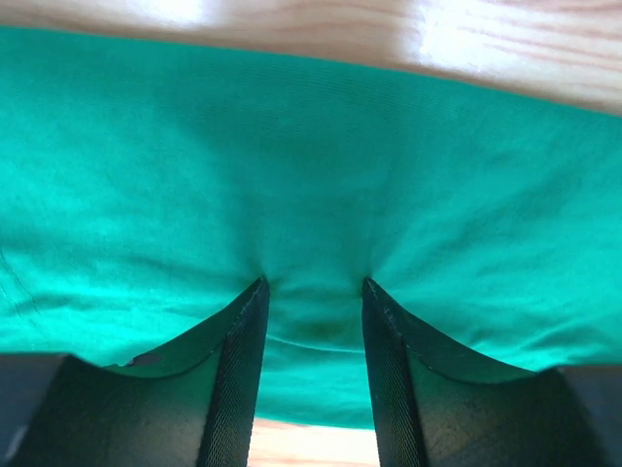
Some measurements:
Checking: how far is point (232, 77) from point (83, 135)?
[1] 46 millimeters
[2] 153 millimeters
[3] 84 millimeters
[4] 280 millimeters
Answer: [1] 46 millimeters
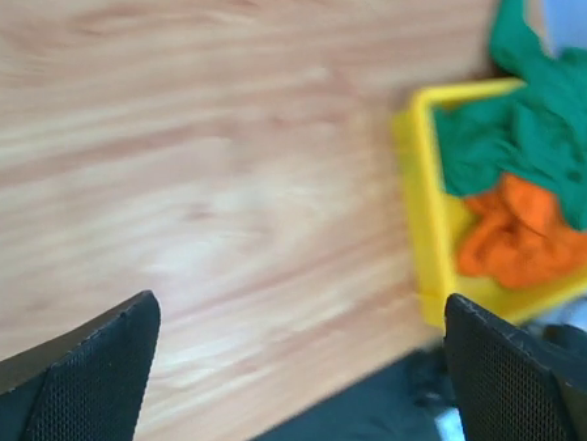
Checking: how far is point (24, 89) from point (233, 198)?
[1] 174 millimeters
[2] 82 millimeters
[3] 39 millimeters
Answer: [1] 174 millimeters
